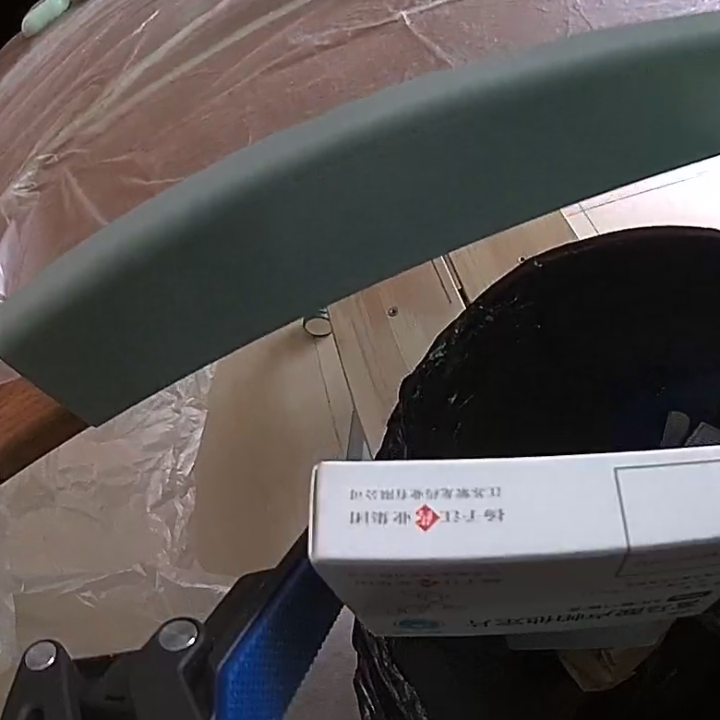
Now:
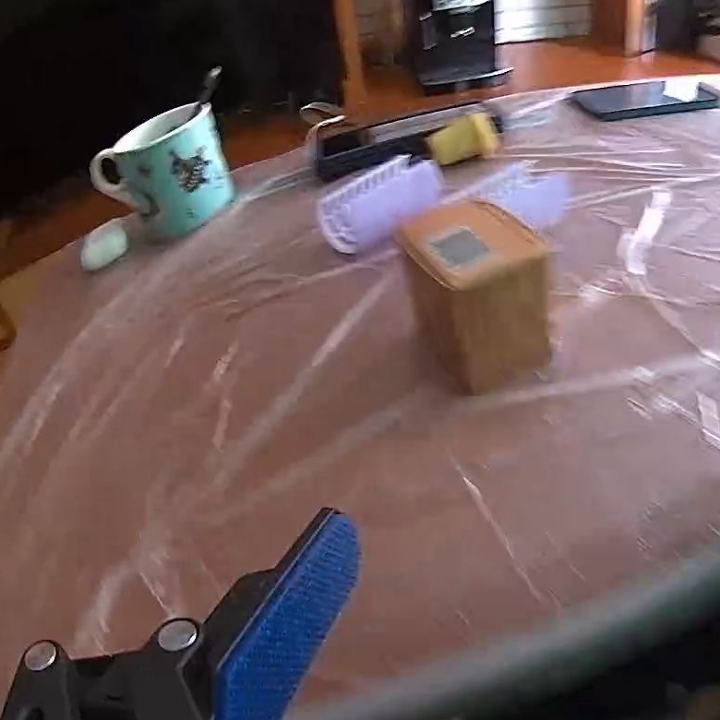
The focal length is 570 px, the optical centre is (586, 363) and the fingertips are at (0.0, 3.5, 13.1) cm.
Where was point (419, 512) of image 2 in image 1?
[337, 43]
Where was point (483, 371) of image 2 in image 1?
out of view
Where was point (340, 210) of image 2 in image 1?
out of view
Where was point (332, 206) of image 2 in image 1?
out of view
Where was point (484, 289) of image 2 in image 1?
out of view
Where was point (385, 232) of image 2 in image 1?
out of view
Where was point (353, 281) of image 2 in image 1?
out of view
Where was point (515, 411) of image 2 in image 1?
out of view
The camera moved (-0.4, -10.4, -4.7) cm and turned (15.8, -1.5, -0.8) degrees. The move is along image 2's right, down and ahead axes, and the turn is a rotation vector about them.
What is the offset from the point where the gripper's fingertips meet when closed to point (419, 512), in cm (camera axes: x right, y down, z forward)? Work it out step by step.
Match in image 1: (337, 43)
Lens distortion: too large to triangulate
Depth by eye ~ 19.5 cm
Right of the camera ~ -6.1 cm
Down from the camera ~ 5.4 cm
From the fingertips = (right, down, depth) - fingertips = (-6.1, 5.4, 19.5) - (0.0, 3.5, 13.1) = (-6.1, 1.9, 6.4) cm
Between the fingers? no
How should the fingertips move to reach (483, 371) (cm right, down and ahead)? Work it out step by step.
Match in image 1: out of view, so can't triangulate
Depth by eye ~ 23.4 cm
Right of the camera = (x - centre x) * depth / focal length = (483 - 586) * 23.4 / 570 = -4.2 cm
Down from the camera = (y - centre y) * depth / focal length = (371 - 363) * 23.4 / 570 = 0.3 cm
From the fingertips = (right, down, depth) - fingertips = (-4.2, 0.3, 23.4) - (0.0, 3.5, 13.1) = (-4.2, -3.2, 10.3) cm
Between the fingers? no
